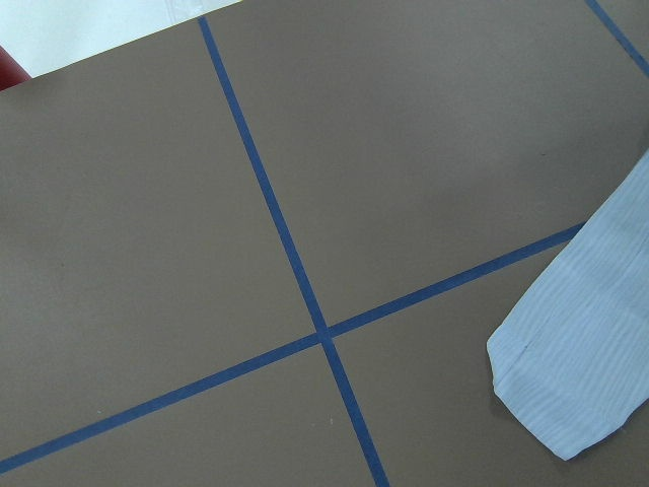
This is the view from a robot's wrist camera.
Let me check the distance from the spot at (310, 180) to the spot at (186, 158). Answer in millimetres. 132 mm
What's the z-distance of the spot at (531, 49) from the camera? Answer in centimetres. 49.4 cm
